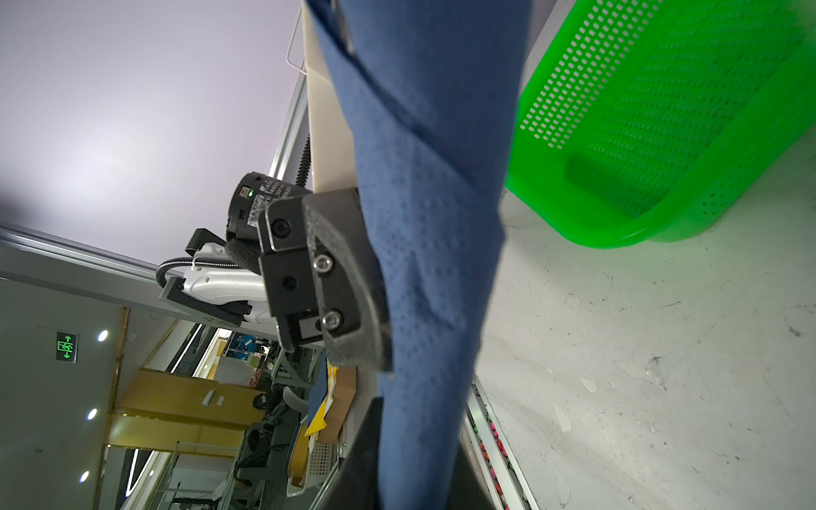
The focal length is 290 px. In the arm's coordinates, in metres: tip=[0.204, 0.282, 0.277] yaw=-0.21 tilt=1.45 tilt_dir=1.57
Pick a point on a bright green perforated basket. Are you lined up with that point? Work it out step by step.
Bright green perforated basket: at (667, 100)
Spot straight below the gripper: (759, 497)
Error right in the image: about 0.156 m (measured in the arm's xy plane; from this camera angle, the point appears left of the landing spot)
Error up in the image: about 0.290 m
Image right, in the arm's axes = (cos(yaw), sin(yaw)) = (cos(-0.21), sin(-0.21)) = (0.978, -0.208)
Image up, in the arm's axes = (-sin(yaw), cos(yaw)) = (0.208, 0.978)
Move = error right * image right + error up * image up = 0.156 * (0.978, -0.208) + 0.290 * (0.208, 0.978) = (0.213, 0.251) m
Goal = tip + move = (0.204, 0.282) + (0.213, 0.251) = (0.417, 0.533) m
Length of the move = sqrt(0.213^2 + 0.251^2) = 0.329 m
Lined up (within 0.02 m)? 0.329 >= 0.02, so no
